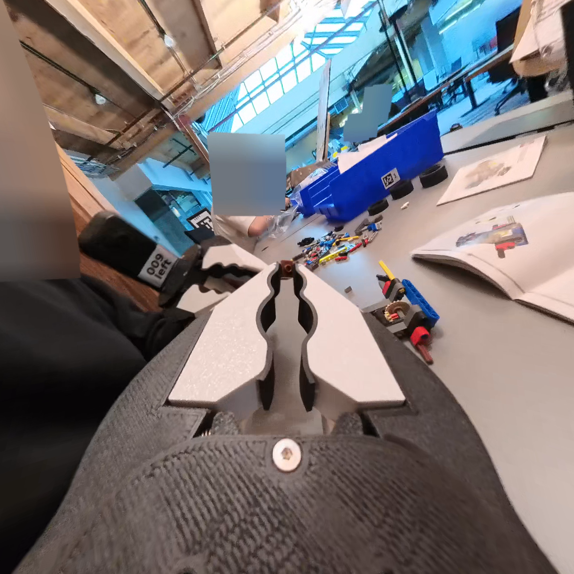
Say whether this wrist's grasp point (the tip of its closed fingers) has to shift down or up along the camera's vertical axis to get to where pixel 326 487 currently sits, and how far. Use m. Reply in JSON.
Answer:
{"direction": "down", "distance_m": 0.052}

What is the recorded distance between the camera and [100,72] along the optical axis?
127.74 inches

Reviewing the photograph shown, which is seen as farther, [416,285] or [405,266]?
[405,266]

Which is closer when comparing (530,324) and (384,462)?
(384,462)

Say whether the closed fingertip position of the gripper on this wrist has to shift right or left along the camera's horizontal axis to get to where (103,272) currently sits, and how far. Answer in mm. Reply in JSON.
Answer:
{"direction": "left", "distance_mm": 561}

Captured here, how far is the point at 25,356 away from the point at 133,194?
566.8 cm

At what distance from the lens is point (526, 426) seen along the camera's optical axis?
11.3 cm

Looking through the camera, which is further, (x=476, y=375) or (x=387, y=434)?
(x=476, y=375)

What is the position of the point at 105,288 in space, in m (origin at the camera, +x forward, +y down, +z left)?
(0.371, 0.002, 0.279)

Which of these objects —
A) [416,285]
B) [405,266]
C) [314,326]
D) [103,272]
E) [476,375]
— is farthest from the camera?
[103,272]

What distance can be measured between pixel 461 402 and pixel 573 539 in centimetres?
5.7

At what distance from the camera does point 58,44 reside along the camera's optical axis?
105.20 inches

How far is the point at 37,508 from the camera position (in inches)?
5.91

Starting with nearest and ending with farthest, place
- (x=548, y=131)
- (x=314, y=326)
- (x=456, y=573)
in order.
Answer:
(x=456, y=573) < (x=314, y=326) < (x=548, y=131)

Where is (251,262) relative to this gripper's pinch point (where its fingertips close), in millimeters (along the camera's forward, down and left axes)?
(31, -4, 27)

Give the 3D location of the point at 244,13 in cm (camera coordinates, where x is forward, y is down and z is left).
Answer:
(377.4, -427.9, 67.2)

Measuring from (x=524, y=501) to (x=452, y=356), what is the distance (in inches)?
3.07

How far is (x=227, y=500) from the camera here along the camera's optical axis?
0.04 meters

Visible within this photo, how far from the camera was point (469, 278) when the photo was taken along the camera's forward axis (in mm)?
209

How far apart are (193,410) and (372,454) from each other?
4.4 cm

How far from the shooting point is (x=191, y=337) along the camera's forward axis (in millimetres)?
82

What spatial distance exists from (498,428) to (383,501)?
0.387 ft

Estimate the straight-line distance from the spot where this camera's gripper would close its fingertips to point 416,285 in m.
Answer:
0.16

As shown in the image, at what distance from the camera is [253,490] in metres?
0.04

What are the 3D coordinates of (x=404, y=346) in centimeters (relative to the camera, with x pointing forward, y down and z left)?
(8.0, 2.0, -3.9)

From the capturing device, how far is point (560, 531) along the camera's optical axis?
0.281 ft

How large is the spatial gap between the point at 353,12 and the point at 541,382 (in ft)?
21.10
